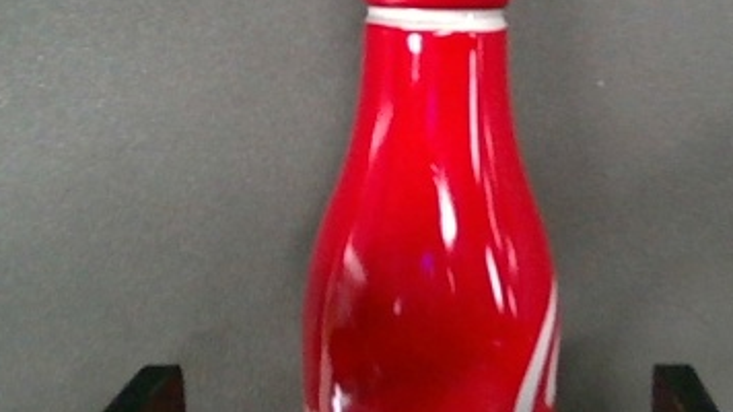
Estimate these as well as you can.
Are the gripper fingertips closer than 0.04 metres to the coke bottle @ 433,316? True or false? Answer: True.
